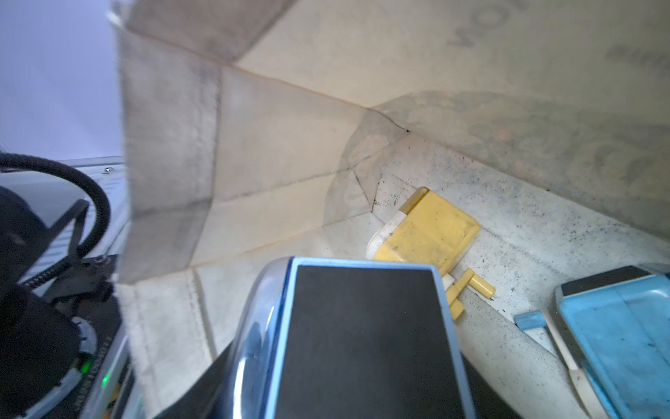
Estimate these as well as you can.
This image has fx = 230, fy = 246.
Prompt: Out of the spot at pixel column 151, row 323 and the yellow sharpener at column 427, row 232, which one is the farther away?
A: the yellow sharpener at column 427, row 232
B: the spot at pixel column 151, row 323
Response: A

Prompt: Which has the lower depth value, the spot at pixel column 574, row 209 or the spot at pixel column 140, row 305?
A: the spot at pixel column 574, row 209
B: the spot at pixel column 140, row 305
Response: B

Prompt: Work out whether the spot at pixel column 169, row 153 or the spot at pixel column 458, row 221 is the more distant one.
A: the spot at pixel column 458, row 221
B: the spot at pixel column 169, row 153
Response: A

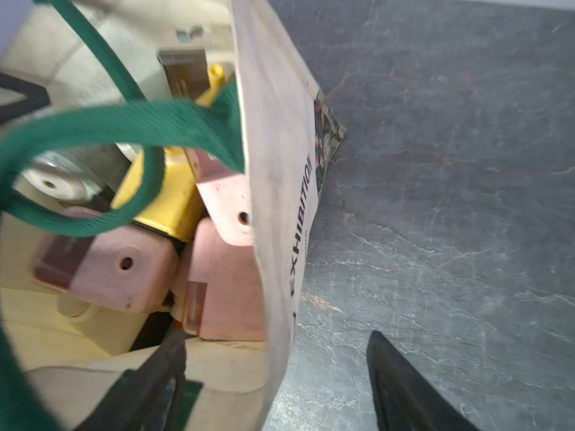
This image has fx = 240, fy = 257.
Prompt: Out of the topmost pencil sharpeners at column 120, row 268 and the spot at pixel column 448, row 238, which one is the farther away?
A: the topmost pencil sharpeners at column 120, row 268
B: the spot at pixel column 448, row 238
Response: B

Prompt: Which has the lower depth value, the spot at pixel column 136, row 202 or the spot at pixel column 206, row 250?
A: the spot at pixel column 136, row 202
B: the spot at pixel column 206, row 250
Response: A

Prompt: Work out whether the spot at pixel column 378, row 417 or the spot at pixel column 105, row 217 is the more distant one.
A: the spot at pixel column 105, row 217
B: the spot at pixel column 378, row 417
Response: A

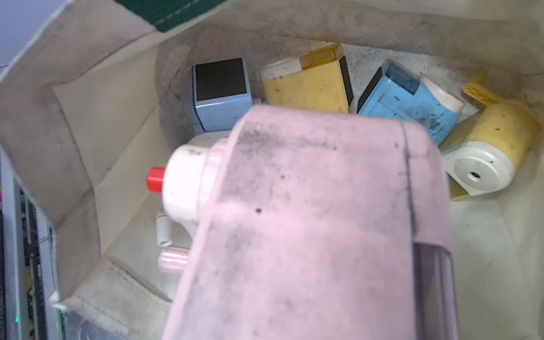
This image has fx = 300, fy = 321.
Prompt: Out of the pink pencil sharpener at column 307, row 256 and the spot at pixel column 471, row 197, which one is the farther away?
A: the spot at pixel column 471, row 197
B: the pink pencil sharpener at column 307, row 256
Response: A

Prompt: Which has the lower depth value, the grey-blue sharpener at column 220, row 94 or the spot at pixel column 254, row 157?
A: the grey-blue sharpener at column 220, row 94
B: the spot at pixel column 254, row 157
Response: B

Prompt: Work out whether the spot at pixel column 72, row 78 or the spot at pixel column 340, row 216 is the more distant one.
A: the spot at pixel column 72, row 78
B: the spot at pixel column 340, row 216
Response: A

